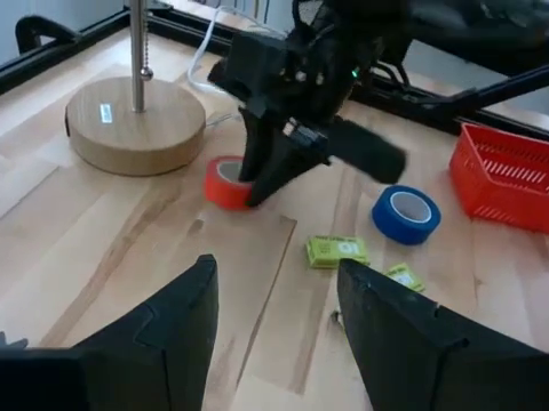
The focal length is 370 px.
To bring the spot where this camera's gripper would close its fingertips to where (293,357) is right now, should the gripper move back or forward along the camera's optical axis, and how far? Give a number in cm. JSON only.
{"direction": "forward", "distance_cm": 15.6}

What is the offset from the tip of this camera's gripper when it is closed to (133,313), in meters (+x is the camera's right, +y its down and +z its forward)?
(-0.029, 0.001, -0.040)

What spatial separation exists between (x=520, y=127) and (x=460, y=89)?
117mm

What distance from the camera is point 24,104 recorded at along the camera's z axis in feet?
1.269

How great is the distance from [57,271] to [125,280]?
5.0 centimetres

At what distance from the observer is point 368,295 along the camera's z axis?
0.283ft

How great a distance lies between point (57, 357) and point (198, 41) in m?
0.600

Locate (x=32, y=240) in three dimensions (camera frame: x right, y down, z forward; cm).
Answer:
(-19.2, 2.8, 27.8)

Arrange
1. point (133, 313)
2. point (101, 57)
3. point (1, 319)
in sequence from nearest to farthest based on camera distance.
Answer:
1. point (133, 313)
2. point (1, 319)
3. point (101, 57)

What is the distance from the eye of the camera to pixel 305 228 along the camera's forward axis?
0.358 metres

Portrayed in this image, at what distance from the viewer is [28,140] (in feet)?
1.148

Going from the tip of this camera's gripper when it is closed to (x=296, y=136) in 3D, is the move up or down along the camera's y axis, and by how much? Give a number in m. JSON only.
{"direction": "up", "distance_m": 0.071}

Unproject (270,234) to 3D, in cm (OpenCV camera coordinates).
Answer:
(-0.5, 2.7, 34.2)

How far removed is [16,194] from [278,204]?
9.36 inches

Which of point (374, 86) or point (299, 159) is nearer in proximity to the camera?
point (299, 159)

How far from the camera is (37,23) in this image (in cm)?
45.6

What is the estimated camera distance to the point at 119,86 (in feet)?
1.297

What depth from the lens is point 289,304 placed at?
0.296 meters

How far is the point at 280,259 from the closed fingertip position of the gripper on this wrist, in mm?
216

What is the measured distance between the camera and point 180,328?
0.215 feet

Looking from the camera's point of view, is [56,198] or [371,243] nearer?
[56,198]

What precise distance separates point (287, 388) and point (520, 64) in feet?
2.499

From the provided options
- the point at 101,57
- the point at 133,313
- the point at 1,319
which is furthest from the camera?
the point at 101,57

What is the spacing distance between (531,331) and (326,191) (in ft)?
0.720

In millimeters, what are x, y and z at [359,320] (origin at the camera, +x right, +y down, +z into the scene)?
(20, 28, 91)

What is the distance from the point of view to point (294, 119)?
30.5cm
